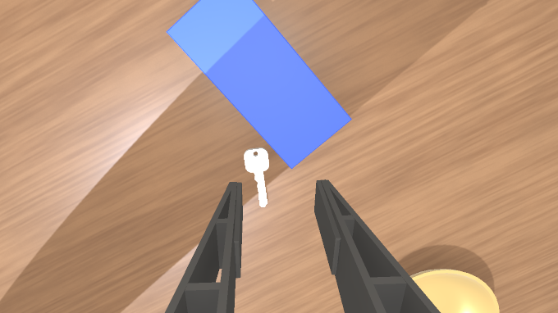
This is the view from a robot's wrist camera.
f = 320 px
[request] In the camera's picture, would you move the gripper up or down to point at the box near (258, 71)? Reply in plain English.
[reply] I'd say up.
[request] Tell me the along-axis distance from the gripper's tips to the box near (258, 71). Reply in plain English.
[reply] 0.106 m.
[request] What distance is the bowl near (462, 302) from the robot's fingertips? Reply in plain English.
[reply] Close to 0.265 m.
[request] how much to nudge the hand left or right for the box near (258, 71)
Reply in plain English.
[reply] Best guess: 0.006 m left.
[request] Does the extended centerline of the gripper come within 0.05 m of the point at (406, 129)?
[reply] No.
[request] How far are you from the key near (258, 169)? Measure from the fingertips. Reply in plain English.
[reply] 0.122 m from the fingertips.
